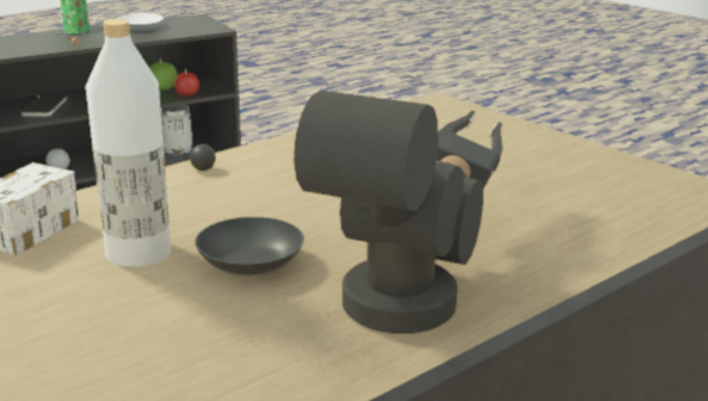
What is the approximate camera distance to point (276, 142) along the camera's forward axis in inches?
65.93

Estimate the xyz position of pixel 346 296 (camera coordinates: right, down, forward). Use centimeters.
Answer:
(-0.8, 11.3, 111.4)

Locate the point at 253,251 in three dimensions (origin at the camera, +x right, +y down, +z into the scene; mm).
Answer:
(-136, 69, 1271)

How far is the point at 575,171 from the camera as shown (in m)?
1.563

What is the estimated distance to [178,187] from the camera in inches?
58.38

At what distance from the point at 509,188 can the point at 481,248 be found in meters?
0.225

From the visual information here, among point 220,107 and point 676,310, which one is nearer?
point 676,310

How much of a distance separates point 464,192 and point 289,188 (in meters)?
0.432

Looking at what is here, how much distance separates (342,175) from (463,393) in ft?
0.781

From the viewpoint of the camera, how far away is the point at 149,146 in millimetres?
1185

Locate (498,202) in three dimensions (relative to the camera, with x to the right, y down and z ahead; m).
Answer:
(0.219, 0.003, 1.444)

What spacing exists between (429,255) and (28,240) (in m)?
0.559

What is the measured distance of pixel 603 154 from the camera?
64.40 inches

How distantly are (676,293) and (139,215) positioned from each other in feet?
2.153

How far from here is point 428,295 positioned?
1.106 metres

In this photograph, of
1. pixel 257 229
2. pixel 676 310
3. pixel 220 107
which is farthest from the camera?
pixel 220 107

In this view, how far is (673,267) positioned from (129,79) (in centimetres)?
66.5

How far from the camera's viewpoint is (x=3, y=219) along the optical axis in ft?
4.084

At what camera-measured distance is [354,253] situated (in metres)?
1.281

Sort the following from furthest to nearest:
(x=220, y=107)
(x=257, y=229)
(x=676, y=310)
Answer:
(x=220, y=107), (x=257, y=229), (x=676, y=310)

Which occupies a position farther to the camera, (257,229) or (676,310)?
(257,229)

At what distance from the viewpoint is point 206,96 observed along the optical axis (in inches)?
98.13
